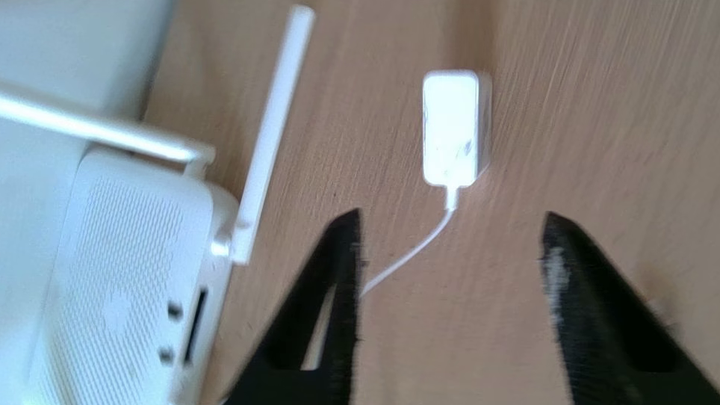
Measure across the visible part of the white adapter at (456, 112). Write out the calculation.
Real size ~ 5.7 cm
Endpoints: (456, 70), (456, 187)
Apparent size = 187 - 70 = 117 px
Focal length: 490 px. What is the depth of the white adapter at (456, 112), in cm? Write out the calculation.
Depth = focal length * real size / apparent size = 490 * 5.7 / 117 = 23.9 cm
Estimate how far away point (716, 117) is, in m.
0.244
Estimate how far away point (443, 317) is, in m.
0.281
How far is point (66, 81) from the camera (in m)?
0.298
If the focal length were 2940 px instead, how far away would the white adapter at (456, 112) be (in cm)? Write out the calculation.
Depth = focal length * real size / apparent size = 2940 * 5.7 / 117 = 143.2 cm
